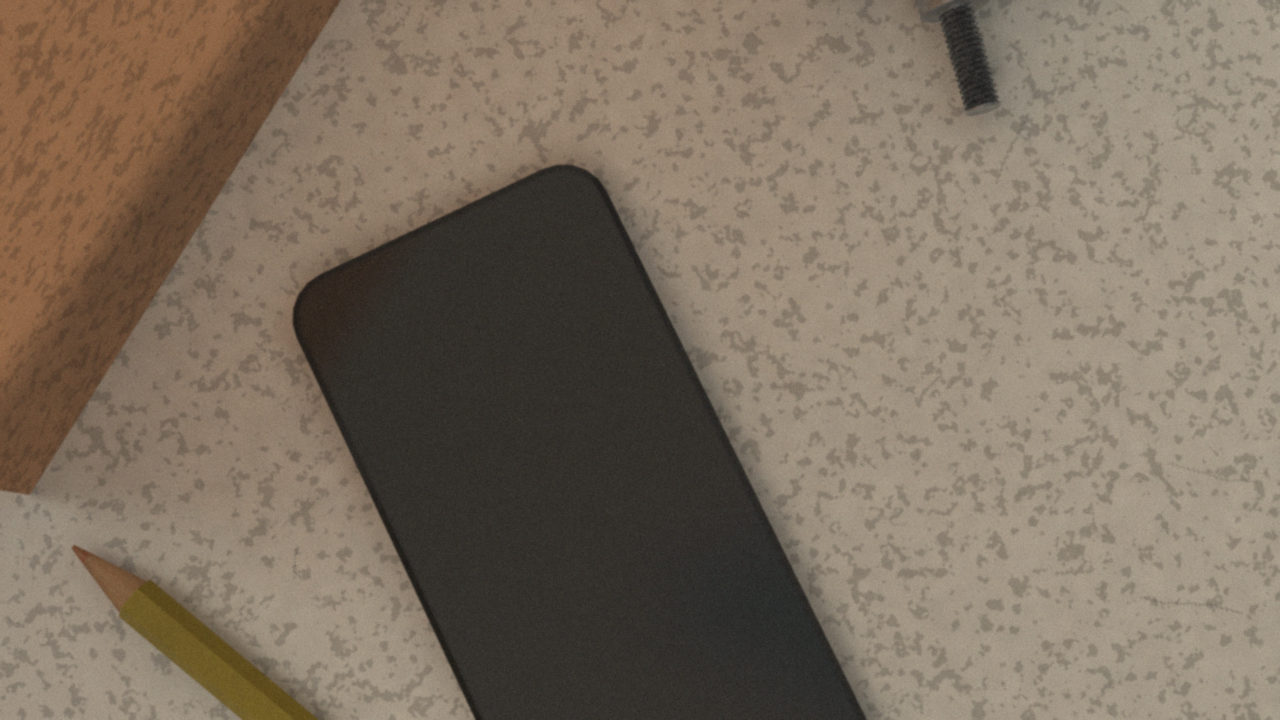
Depth reading at the surface at (367, 442)?

396 mm

The bolt @ (964, 50) is less than 300 mm from camera, true? Write 1 for yes and 0 for no.

0

Compare the depth of the surface at (106, 149) and the surface at (418, 307); which is closer to the camera?

The surface at (106, 149)

Between the bolt @ (964, 50) and the surface at (106, 149), what's the distance?

179 mm

Find the distance between the surface at (1226, 405) and the camera.

406 mm

what depth is the surface at (535, 274) at

401 mm

Estimate the distance that separates the surface at (570, 697) and the surface at (119, 349).

121 mm

